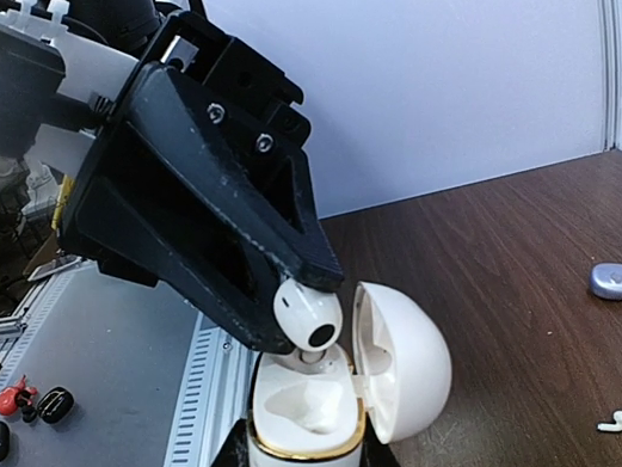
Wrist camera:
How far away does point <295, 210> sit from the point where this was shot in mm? Point <295, 210> has a depth from the camera of 114 mm.
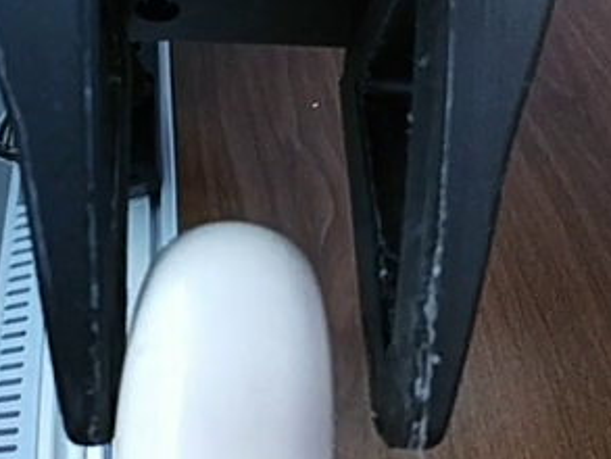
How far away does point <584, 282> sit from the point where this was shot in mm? Point <584, 282> has a depth from the camera of 375 mm.
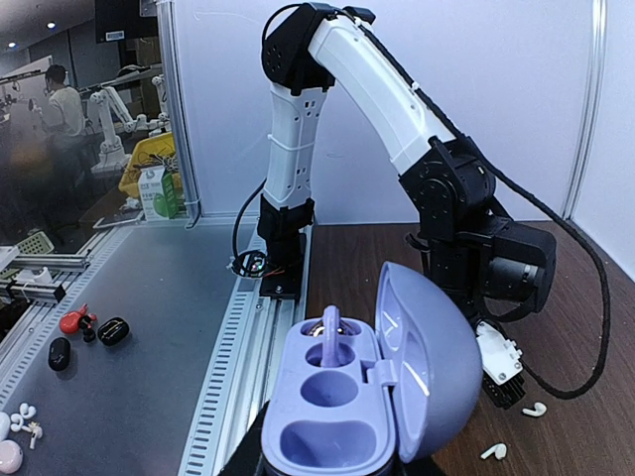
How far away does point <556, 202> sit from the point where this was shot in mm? Point <556, 202> has a depth from the camera of 783 mm.
